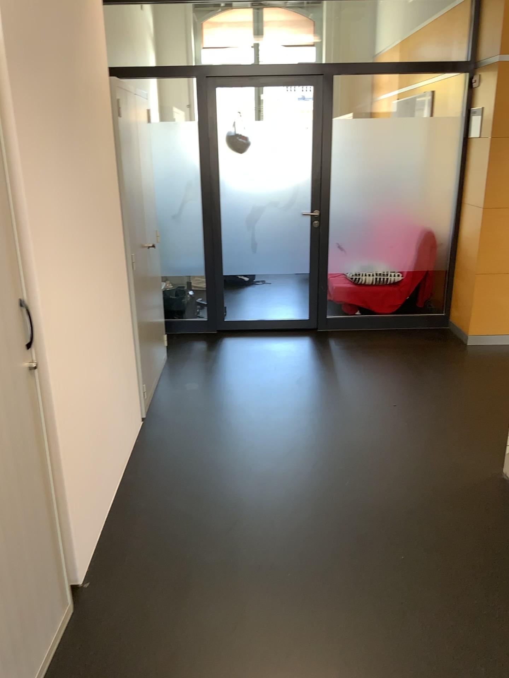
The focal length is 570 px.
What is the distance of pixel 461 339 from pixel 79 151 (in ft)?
11.4

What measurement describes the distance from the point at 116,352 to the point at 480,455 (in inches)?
76.5

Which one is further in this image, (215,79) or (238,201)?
(238,201)

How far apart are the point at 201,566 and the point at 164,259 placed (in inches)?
120

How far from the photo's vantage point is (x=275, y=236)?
4789mm

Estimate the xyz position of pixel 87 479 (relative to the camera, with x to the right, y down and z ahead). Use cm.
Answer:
(-67, 60, 228)

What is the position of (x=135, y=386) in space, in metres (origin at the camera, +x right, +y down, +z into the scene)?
(-0.68, 0.32, 3.25)

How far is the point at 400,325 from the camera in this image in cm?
486

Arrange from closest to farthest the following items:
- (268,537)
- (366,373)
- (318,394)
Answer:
(268,537)
(318,394)
(366,373)

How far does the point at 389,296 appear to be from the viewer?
4.84 meters

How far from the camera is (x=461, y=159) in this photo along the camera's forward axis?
4457 millimetres

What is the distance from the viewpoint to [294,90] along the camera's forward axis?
4434mm

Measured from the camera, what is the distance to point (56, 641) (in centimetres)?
187

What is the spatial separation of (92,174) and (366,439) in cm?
196

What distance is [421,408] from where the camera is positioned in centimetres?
349

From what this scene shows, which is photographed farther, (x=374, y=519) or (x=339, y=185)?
(x=339, y=185)

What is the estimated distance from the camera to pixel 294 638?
6.15 ft

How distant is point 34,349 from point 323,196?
3396 mm

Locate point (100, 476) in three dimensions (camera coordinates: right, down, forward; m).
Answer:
(-0.67, 0.64, 2.47)

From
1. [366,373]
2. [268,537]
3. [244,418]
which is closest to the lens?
[268,537]

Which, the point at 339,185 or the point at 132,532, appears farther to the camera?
the point at 339,185

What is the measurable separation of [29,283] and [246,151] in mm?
3292

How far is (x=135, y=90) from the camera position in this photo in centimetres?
372
